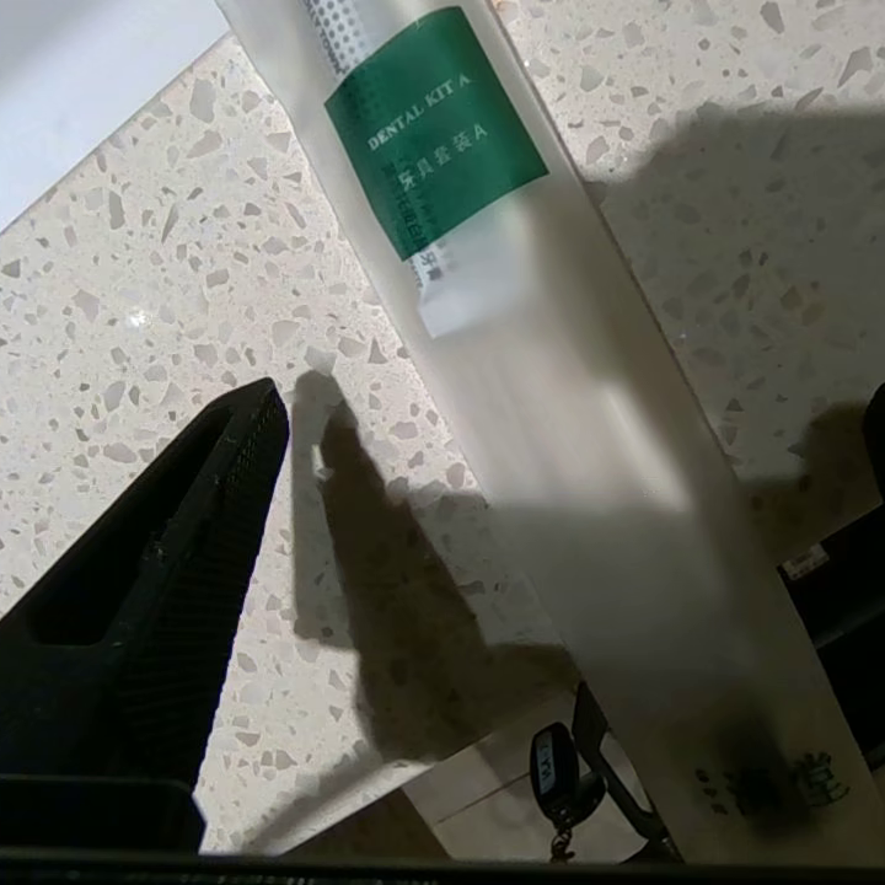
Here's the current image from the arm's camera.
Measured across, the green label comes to 2.6 centimeters.
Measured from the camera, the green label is 11.8 centimeters away.
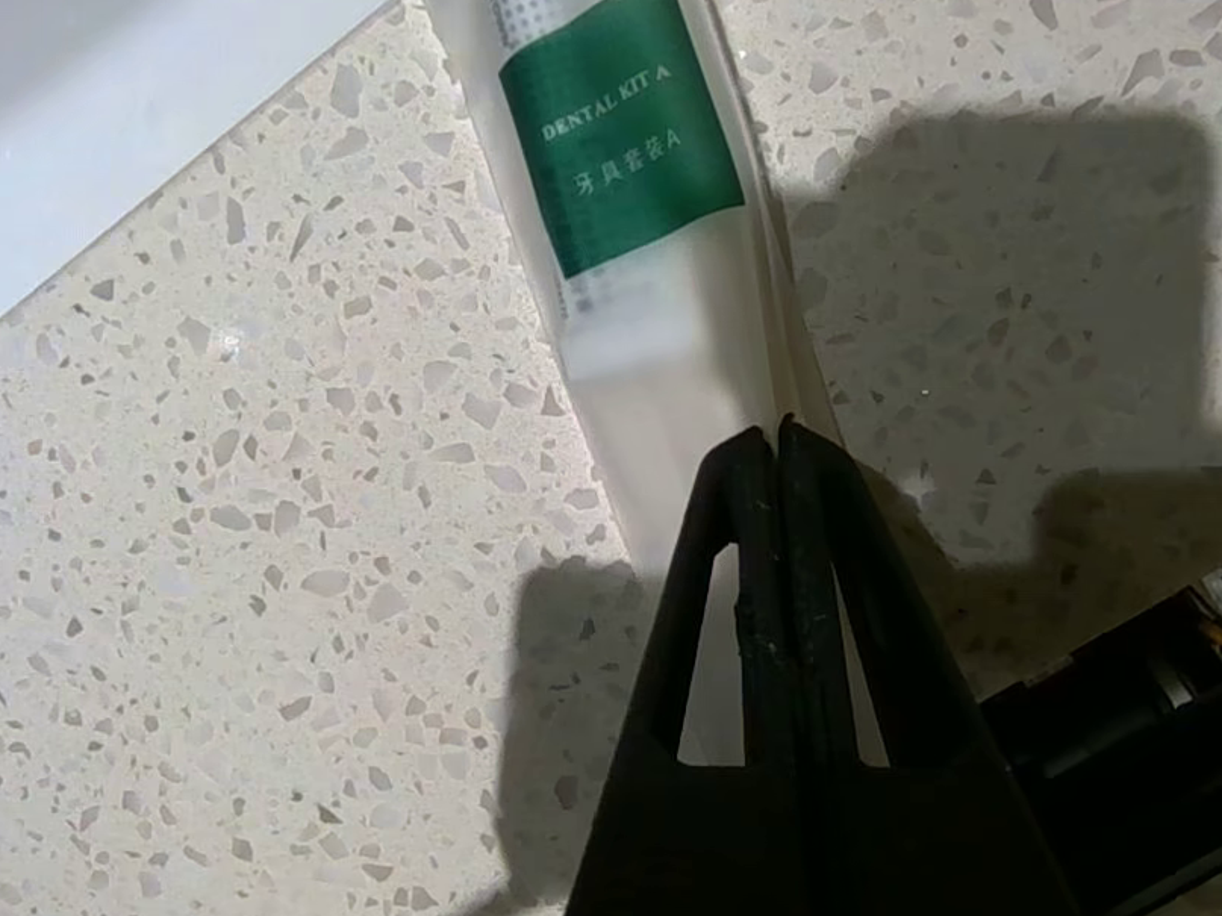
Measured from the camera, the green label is 12.3 centimeters away.
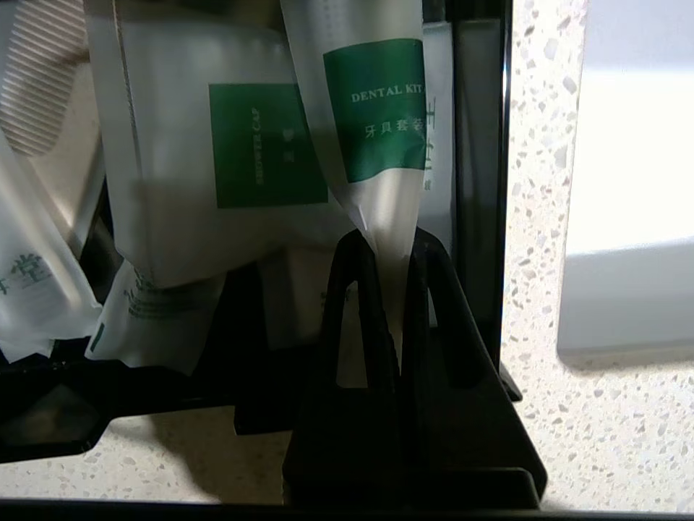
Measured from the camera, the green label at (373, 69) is 10.1 centimeters away.
